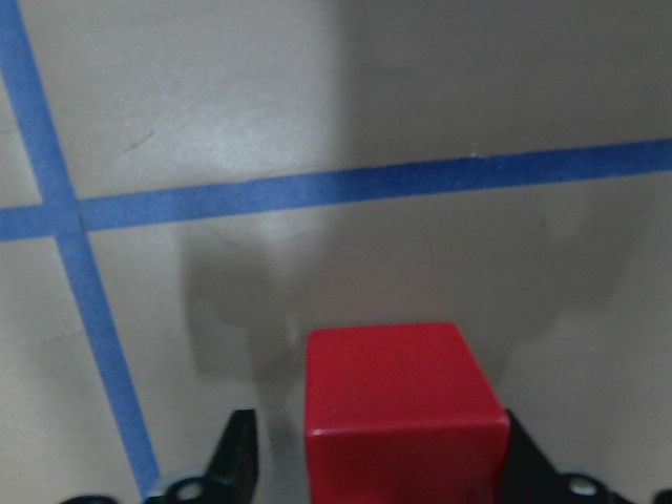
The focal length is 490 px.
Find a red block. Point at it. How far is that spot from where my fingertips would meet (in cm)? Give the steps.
Where the fingertips would meet: pixel (376, 428), depth ~ 16.0 cm
Red block: pixel (406, 422), depth ~ 11.8 cm
Forward = object depth - fingertip depth = 11.8 - 16.0 = -4.2 cm
Right of the fingertips ~ 0.4 cm
Down from the fingertips ~ -1.7 cm
Total distance = sqrt(forward**2 + right**2 + down**2) = sqrt((-4.2)**2 + 0.4**2 + (-1.7)**2) = 4.5 cm
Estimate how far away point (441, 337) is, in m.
0.15
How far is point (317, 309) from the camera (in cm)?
15.7
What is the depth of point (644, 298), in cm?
16.1
